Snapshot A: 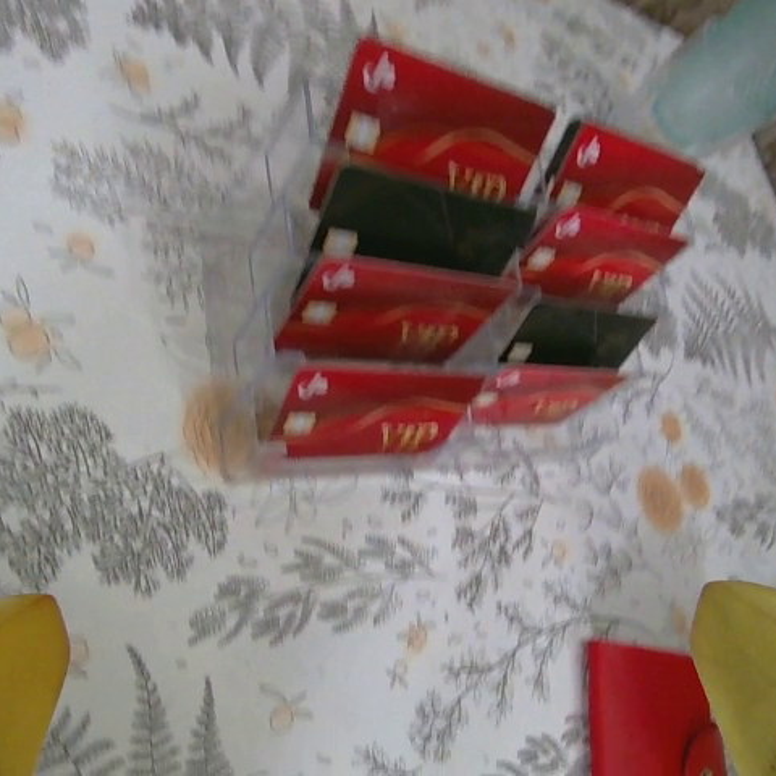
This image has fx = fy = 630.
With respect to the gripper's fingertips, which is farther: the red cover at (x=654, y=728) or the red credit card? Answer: The red cover
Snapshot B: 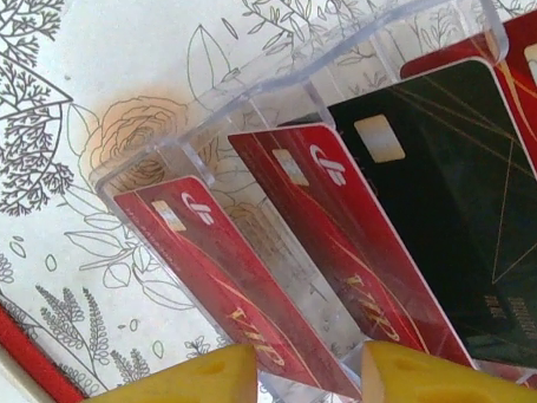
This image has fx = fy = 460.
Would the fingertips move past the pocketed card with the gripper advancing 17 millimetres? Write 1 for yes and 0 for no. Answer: 0
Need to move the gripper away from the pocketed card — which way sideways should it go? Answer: Right
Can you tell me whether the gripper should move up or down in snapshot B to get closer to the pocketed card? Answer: Up
